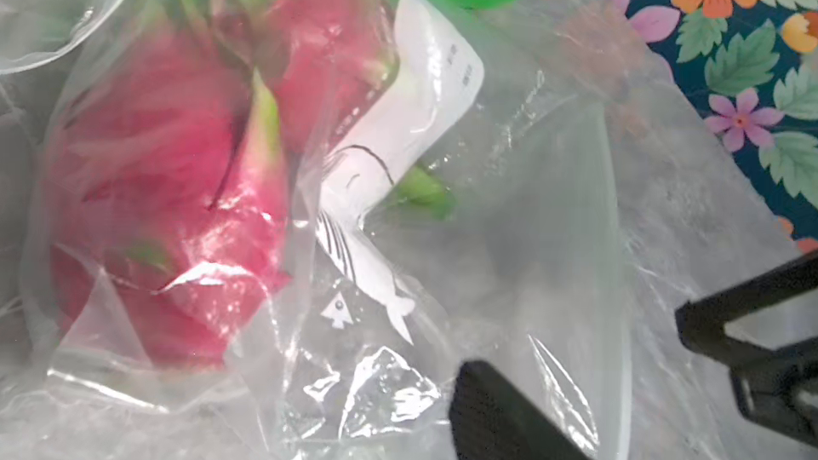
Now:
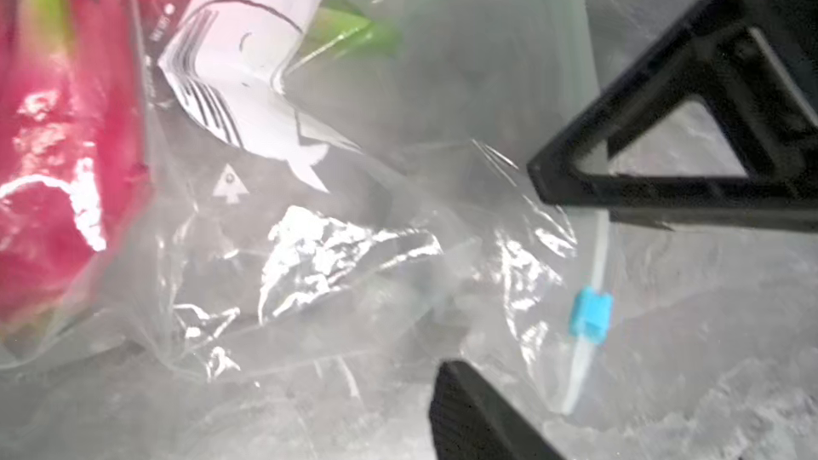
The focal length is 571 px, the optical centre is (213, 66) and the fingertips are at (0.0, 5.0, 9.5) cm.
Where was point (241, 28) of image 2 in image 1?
[355, 170]
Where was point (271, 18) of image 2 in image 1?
[377, 167]
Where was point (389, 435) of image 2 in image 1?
out of view
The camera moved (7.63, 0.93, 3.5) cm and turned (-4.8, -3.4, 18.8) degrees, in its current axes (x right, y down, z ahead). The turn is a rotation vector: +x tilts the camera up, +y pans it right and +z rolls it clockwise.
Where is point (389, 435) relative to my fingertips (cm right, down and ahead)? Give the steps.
Same point in image 1: out of view, so can't triangulate
Estimated depth ≈ 20.5 cm
Right of the camera ≈ 6.4 cm
Down from the camera ≈ 12.5 cm
From the fingertips = (right, down, depth) - fingertips = (6.4, 12.5, 20.5) - (0.0, 5.0, 9.5) = (6.4, 7.5, 11.0) cm
Between the fingers? no
